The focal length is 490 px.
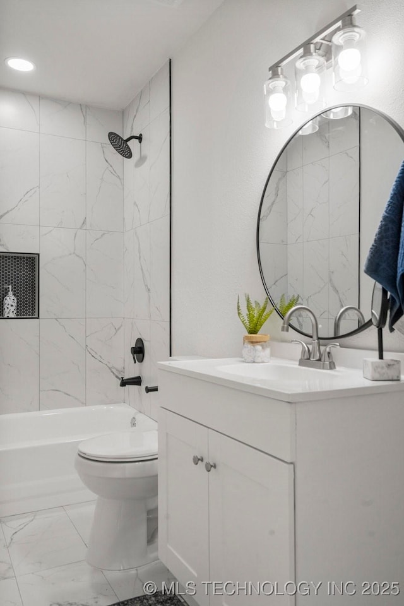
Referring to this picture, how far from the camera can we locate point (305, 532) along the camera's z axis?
1115 millimetres

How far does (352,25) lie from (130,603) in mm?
2073

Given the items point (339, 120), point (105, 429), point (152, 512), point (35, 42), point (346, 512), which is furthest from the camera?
point (105, 429)

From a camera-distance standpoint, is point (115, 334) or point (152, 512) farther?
point (115, 334)

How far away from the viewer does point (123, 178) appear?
3488 mm

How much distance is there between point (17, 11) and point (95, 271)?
5.20 ft

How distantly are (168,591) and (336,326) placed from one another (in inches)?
46.2

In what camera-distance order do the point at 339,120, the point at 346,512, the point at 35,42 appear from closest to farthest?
the point at 346,512 < the point at 339,120 < the point at 35,42

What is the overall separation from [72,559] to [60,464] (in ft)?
2.42

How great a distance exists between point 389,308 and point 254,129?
3.55 feet

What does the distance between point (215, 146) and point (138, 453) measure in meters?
1.44

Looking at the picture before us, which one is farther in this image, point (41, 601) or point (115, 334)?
point (115, 334)

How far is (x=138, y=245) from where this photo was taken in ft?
10.6

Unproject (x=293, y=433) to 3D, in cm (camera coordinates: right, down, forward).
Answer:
(21, 30, 111)

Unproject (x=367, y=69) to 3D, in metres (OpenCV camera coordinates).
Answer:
(0.50, -0.71, 1.48)

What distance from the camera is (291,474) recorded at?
1.11 meters

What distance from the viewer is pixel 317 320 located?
5.57 ft

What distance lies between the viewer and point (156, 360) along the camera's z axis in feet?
9.59

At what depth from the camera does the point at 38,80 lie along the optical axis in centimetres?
301

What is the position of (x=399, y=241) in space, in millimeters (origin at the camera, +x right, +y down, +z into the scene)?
(499, -155, 1229)

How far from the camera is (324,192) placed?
5.51 ft

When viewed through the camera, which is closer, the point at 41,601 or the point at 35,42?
the point at 41,601

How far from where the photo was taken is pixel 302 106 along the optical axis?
1726 mm
